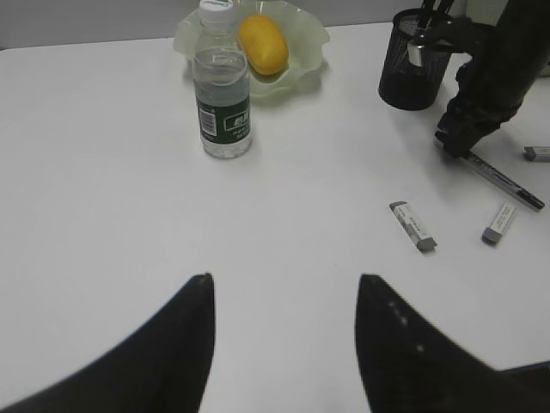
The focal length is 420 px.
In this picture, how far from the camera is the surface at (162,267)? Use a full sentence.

The distance between the lens and the surface at (162,267) is 39.1 cm.

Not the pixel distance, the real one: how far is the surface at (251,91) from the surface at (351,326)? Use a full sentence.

The distance separating the surface at (251,91) and the surface at (351,326) is roughly 32.9 cm.

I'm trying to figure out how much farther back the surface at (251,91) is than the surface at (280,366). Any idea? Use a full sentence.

The additional distance from the camera to the surface at (251,91), beyond the surface at (280,366), is 22.2 cm.

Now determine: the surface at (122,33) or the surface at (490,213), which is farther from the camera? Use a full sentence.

Between the surface at (122,33) and the surface at (490,213), the greater distance from the camera belongs to the surface at (122,33).

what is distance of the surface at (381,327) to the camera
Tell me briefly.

The surface at (381,327) sits 9.5 cm from the camera.

